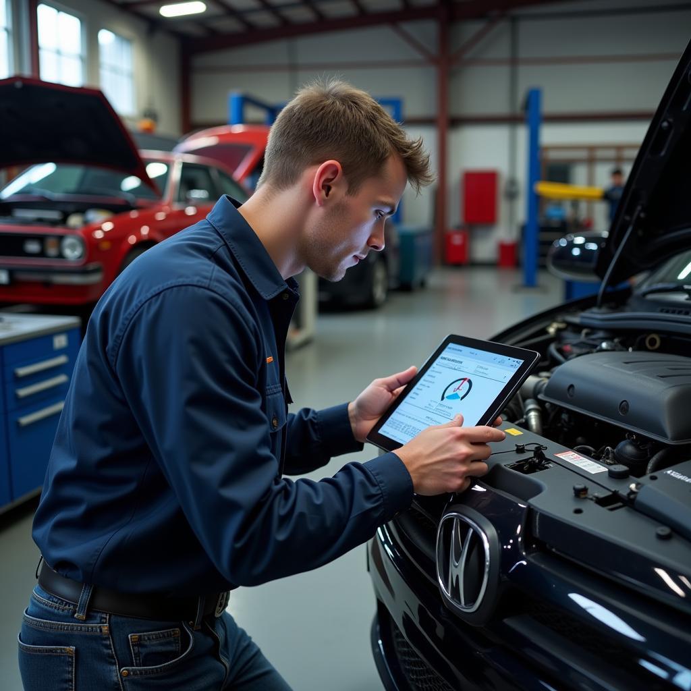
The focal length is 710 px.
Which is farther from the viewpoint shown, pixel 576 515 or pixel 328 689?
pixel 328 689

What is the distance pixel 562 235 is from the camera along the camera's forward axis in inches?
547

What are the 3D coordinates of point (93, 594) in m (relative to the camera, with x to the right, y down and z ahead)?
(-0.40, 0.39, 1.11)

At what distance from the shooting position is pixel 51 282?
4.48 m

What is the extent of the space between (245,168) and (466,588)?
6566 mm

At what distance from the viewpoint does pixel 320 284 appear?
8.02 metres

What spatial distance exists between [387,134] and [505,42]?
15607mm

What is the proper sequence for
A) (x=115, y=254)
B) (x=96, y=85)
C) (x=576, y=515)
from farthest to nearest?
(x=96, y=85), (x=115, y=254), (x=576, y=515)

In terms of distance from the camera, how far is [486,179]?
15.5 meters

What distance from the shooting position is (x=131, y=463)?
1.08 metres

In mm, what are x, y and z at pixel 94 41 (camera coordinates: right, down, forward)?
(-4560, -5514, 12820)

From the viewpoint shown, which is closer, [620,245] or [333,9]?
[620,245]

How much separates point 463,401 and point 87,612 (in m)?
0.74

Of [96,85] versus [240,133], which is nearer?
[240,133]

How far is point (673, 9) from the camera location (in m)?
14.3

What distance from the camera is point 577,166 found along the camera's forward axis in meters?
15.2

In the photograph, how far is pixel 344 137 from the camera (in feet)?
3.81

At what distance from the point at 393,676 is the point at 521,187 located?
15485 mm

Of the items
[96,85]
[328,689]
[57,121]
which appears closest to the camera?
[328,689]

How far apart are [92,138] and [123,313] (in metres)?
3.35

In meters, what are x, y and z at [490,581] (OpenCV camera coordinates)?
(0.21, 0.35, 1.04)

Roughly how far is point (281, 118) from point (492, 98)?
605 inches

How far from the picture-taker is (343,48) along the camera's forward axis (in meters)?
16.0
